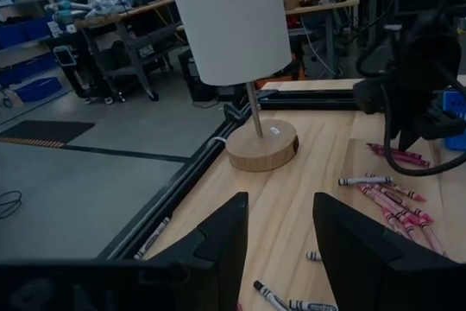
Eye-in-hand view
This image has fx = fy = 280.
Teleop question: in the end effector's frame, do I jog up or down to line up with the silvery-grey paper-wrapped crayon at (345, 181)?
Down.
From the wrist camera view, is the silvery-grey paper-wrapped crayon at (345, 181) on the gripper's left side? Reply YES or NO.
NO
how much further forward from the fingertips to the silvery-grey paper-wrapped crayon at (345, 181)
Roughly 30.0 centimeters.
